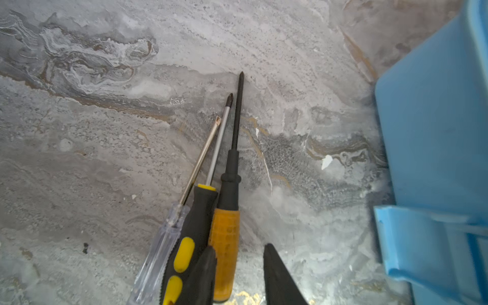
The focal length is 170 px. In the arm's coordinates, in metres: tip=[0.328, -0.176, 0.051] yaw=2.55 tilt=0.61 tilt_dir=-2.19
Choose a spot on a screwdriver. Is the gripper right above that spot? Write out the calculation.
Screwdriver: at (224, 231)
Going straight down, the gripper lands at: (236, 242)
Offset right in the picture ≈ -0.008 m
Offset up in the picture ≈ 0.007 m
Picture right, in the arm's axes = (cos(yaw), sin(yaw)) = (cos(2.55), sin(2.55)) = (-0.830, 0.558)
Picture up, in the arm's axes = (-sin(yaw), cos(yaw)) = (-0.558, -0.830)
Move = offset right × picture right + offset up × picture up = -0.008 × (-0.830, 0.558) + 0.007 × (-0.558, -0.830) = (0.003, -0.010) m
Target = tip + move = (0.328, -0.176) + (0.003, -0.010) = (0.331, -0.186) m
Distance to move = √(0.003² + (-0.010)²) = 0.010 m
Lined up (within 0.02 m)? 0.010 < 0.02, so yes
